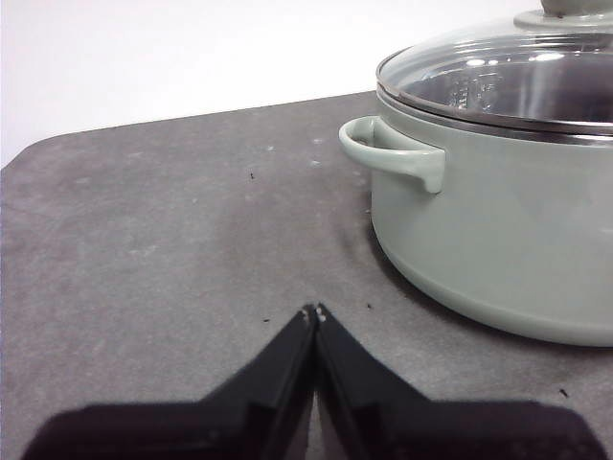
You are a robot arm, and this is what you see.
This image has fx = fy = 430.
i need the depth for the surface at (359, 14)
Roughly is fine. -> Approximately 72 centimeters.
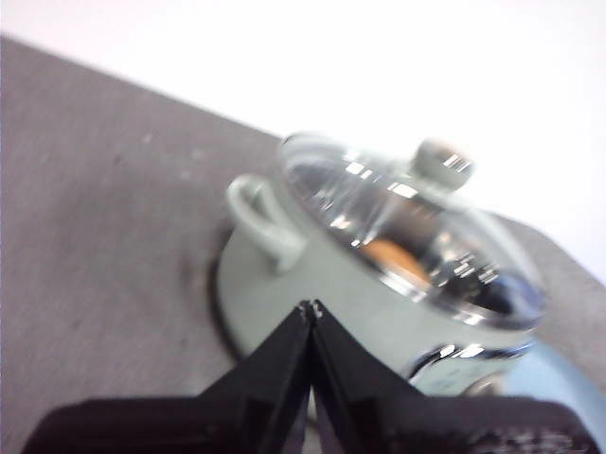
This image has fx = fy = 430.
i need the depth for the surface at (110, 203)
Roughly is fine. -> Approximately 42 centimeters.
